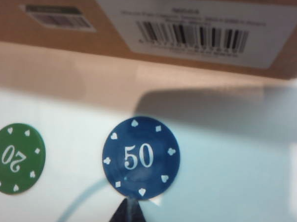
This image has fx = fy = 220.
Which has the lower depth value, pixel (x=41, y=59) or the blue chip at pixel (x=141, y=157)? Return JSON. Answer: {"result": "blue chip at pixel (x=141, y=157)"}
I'd like the distance from the camera to pixel (x=45, y=28). Use millimeters. Return JSON. Answer: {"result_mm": 106}
Now find how far the blue chip at pixel (x=141, y=157) is from pixel (x=45, y=28). Use millimeters. Return JSON. Answer: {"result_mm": 76}
the depth at pixel (x=187, y=139) (millimeters)? Return JSON. Answer: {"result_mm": 104}
If you measured straight from pixel (x=112, y=104) to pixel (x=191, y=108) with a ruler, what would you get (millimeters)? Return JSON. Answer: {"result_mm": 41}
What's the z-distance of pixel (x=143, y=150) from the camera (millimeters)? Return JSON. Answer: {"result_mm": 108}
What's the z-distance of pixel (x=112, y=104) from the camera (millimeters)? Return JSON. Answer: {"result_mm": 117}
